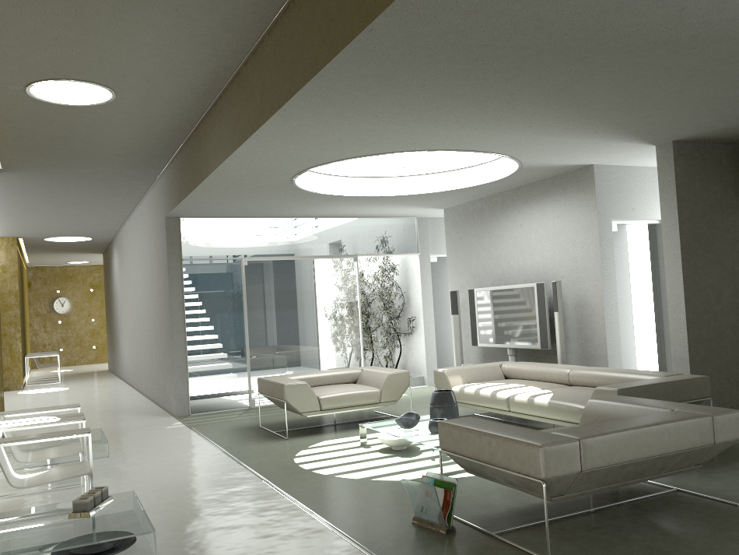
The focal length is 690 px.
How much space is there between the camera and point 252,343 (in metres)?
9.76

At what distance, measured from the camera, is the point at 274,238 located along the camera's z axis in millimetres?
10039

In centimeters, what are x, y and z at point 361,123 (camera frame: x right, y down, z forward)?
(-6, -117, 524)

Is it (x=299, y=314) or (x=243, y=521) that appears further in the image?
(x=299, y=314)

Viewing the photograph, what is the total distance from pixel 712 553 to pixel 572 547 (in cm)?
66

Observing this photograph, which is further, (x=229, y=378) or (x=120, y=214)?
(x=120, y=214)

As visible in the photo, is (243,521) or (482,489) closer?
(243,521)

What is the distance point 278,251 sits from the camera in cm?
1005

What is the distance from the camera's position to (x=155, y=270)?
34.1 feet

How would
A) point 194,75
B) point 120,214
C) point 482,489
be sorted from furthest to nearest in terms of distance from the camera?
point 120,214 → point 194,75 → point 482,489

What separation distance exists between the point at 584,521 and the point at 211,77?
440cm

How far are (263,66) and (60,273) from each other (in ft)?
65.4

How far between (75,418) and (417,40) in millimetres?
3386

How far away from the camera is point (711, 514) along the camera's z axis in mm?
3910

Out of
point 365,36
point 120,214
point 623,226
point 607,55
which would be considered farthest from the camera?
point 120,214

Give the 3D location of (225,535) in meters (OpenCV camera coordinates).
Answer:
(-0.86, 1.54, 4.11)

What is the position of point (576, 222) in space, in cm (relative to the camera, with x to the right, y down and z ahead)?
(233, -62, 772)

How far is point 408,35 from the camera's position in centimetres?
359

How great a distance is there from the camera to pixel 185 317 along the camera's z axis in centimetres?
942

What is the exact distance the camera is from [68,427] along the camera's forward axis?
892cm

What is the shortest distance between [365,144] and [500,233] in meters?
3.61

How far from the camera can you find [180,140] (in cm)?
777

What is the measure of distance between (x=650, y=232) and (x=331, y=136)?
14.3ft
